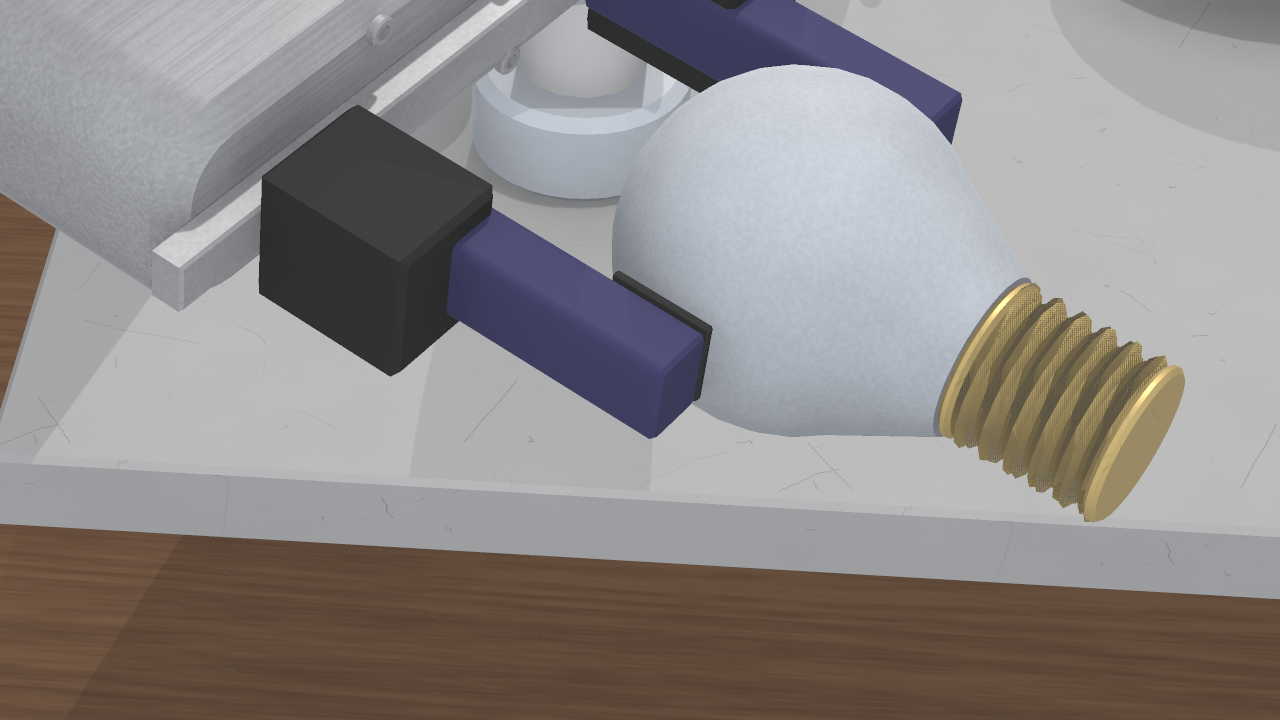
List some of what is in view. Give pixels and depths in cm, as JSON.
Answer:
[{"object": "bulb", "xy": [876, 288], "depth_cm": 44.4}]

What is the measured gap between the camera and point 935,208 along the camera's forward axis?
0.450 meters

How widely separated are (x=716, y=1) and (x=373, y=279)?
0.080m

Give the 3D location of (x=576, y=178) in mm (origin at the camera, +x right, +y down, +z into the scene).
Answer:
(-22, -62, 1093)

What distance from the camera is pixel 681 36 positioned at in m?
0.502

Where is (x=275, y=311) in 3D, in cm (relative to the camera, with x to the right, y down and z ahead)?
(-11.9, -1.6, 105.3)

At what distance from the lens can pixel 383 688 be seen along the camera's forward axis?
80.22 inches

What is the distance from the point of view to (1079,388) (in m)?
0.444

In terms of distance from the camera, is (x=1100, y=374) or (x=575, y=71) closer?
(x=1100, y=374)

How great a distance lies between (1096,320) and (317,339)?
10.08 inches

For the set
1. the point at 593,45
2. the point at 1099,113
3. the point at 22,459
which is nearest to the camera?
the point at 22,459

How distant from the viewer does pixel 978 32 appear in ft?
3.910

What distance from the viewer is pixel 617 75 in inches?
42.87

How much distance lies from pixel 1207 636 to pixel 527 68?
1118 mm

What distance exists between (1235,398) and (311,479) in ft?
0.974

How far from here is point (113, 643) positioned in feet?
6.758

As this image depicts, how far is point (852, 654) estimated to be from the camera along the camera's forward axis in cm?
207.5

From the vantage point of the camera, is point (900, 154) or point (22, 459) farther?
point (22, 459)
